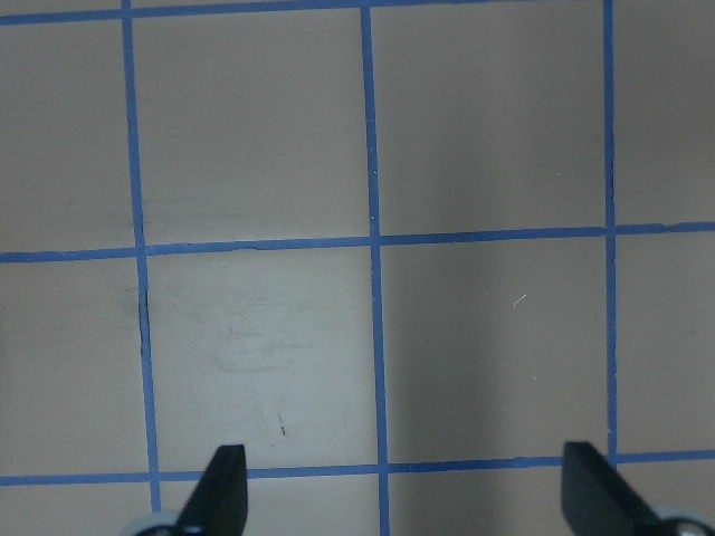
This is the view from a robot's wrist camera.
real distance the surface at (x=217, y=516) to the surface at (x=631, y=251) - 20.5 inches
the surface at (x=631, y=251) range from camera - 20.8 inches
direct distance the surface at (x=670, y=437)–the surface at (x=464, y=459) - 8.6 inches
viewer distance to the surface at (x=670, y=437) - 21.2 inches
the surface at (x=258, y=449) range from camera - 21.3 inches
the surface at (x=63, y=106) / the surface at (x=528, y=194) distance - 19.0 inches
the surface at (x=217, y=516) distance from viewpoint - 4.6 inches
